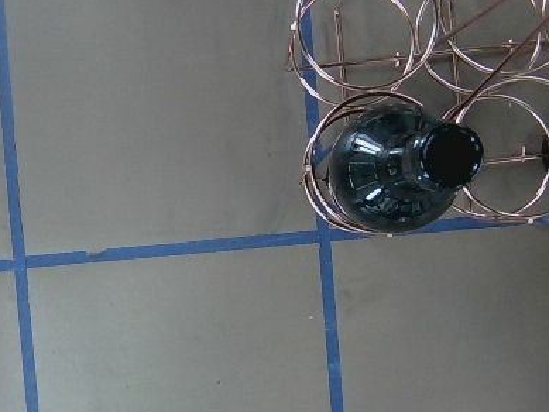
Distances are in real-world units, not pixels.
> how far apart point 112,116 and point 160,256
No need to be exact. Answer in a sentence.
Point 160,256 lies at a distance from point 112,116 of about 0.12 meters.
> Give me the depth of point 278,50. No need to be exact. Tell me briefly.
Measured from the camera, point 278,50 is 0.52 meters away.
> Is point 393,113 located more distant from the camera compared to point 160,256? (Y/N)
N
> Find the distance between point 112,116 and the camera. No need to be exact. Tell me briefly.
The distance from the camera to point 112,116 is 0.52 meters.
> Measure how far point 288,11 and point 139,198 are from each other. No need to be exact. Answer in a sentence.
The actual distance between point 288,11 and point 139,198 is close to 0.19 meters.
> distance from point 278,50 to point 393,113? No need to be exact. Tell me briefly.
The distance from point 278,50 to point 393,113 is 0.19 meters.
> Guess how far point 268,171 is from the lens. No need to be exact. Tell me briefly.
The depth of point 268,171 is 0.52 meters.
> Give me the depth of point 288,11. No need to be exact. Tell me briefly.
The distance from the camera to point 288,11 is 0.52 meters.
